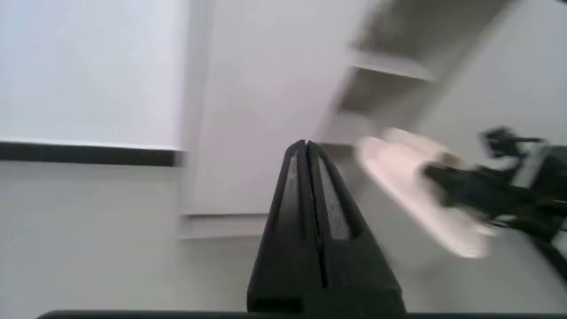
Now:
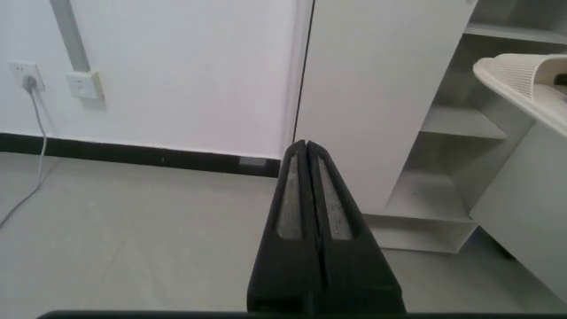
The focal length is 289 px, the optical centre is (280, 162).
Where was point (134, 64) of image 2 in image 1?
out of view
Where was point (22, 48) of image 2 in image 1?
out of view
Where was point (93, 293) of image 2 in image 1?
out of view
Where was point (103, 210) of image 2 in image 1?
out of view
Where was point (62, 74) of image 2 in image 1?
out of view
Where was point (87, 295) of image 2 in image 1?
out of view
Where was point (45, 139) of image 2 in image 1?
out of view
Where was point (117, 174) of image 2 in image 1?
out of view
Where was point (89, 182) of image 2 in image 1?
out of view
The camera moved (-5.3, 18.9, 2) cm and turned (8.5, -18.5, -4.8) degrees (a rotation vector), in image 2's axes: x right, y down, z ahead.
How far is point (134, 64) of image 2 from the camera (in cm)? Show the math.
Match in image 1: out of view, so can't triangulate
Depth by eye ≈ 80.6 cm
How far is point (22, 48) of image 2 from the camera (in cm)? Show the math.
Match in image 1: out of view, so can't triangulate
Depth by eye ≈ 78.6 cm
